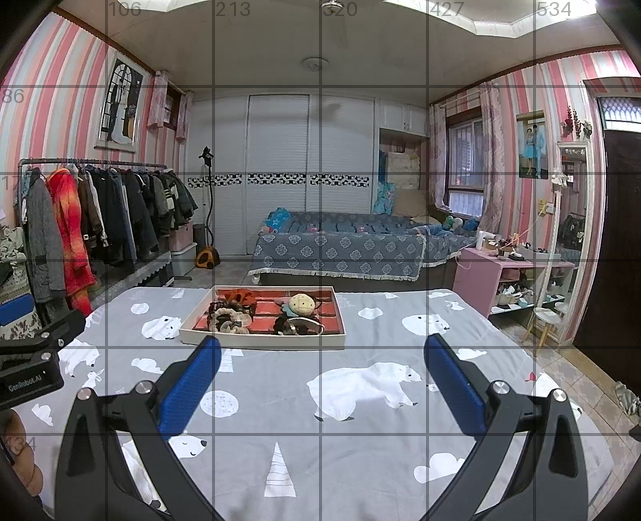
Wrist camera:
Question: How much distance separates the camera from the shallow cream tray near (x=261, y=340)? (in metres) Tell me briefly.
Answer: Its depth is about 0.43 m.

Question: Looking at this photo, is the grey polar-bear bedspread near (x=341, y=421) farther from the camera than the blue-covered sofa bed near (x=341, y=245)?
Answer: No.

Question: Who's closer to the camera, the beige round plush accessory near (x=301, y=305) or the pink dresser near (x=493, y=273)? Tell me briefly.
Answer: Going with the beige round plush accessory.

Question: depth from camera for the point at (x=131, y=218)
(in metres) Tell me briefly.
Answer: Its depth is about 1.52 m.

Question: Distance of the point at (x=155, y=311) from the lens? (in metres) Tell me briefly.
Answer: Roughly 0.53 m from the viewpoint.

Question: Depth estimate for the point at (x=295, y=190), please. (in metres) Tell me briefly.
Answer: It's roughly 3.61 m from the lens.

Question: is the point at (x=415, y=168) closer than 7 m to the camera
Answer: Yes.

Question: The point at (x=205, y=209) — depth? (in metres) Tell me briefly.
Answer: I'd estimate 3.46 m.

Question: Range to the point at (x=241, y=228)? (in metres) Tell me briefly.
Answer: The depth is 3.66 m.

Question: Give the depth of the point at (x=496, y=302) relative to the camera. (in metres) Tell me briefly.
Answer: Somewhere near 1.59 m.

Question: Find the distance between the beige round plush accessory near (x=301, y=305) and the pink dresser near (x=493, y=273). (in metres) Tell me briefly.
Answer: Around 1.62 m, point to point.

